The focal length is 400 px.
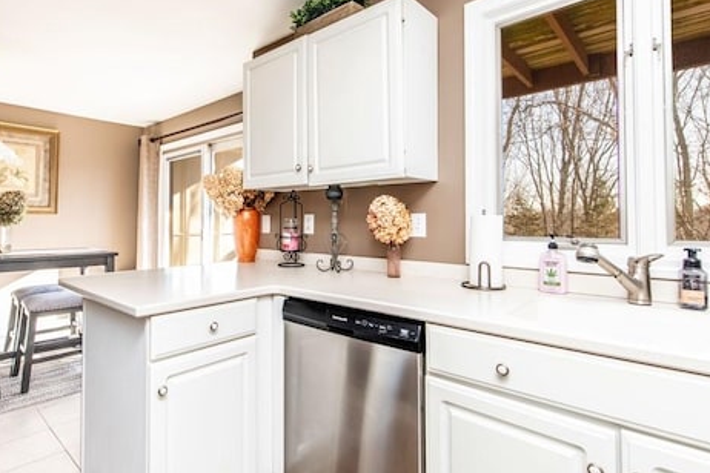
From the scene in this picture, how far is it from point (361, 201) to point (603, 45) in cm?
120

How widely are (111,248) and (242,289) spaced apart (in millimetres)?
3676

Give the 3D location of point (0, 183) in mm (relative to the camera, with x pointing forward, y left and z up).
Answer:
(3374, 3349, 497)

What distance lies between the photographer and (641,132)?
1.50m

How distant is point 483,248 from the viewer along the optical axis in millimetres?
1639

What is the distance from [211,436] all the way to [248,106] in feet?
5.42

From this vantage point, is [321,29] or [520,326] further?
[321,29]

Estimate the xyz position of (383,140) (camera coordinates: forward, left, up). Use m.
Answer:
(1.71, -0.11, 0.41)

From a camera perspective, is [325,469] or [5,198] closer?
[325,469]

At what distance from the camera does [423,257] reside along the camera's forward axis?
6.43 feet

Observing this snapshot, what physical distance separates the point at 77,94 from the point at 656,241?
4.21m

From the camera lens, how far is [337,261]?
84.2 inches

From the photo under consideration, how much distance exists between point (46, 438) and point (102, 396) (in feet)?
3.37

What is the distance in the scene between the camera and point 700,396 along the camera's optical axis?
895 mm

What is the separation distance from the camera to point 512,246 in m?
1.74

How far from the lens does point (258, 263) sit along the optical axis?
2515 mm

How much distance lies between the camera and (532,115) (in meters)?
1.77

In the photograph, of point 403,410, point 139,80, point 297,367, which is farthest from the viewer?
point 139,80

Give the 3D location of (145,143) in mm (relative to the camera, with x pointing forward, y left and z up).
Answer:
(4298, 2424, 1072)

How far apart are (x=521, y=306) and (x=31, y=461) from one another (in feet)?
7.41

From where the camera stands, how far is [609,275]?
1540 mm

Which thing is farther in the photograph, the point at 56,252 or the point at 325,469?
the point at 56,252

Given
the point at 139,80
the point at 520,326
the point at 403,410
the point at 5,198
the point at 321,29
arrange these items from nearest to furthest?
the point at 520,326, the point at 403,410, the point at 321,29, the point at 5,198, the point at 139,80
